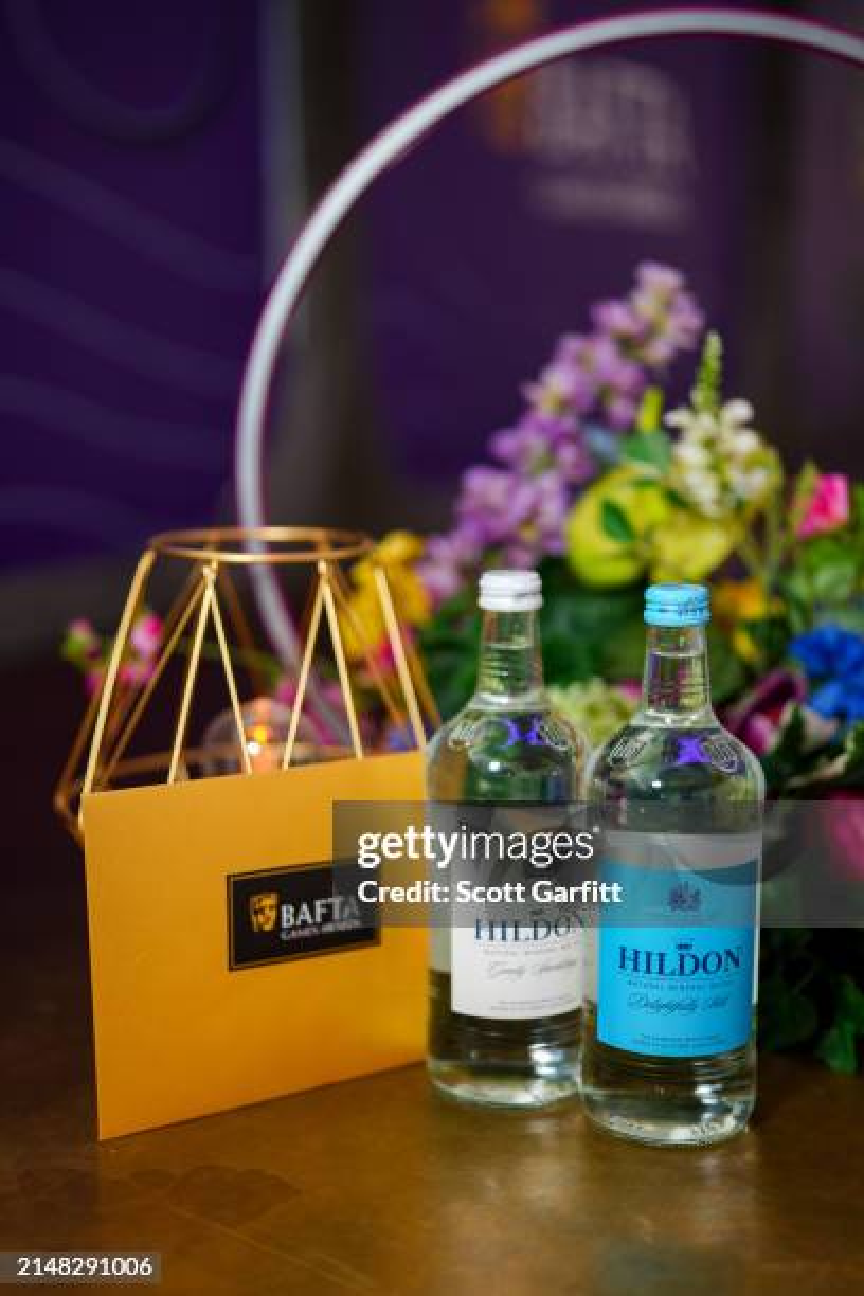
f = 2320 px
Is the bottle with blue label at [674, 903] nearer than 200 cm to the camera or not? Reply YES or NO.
YES
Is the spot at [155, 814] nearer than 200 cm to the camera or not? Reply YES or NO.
YES
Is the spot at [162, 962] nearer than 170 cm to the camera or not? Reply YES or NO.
YES
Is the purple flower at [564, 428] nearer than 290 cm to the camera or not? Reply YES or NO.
YES
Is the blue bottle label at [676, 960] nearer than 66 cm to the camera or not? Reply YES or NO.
NO
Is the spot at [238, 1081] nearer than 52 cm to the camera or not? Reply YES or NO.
NO
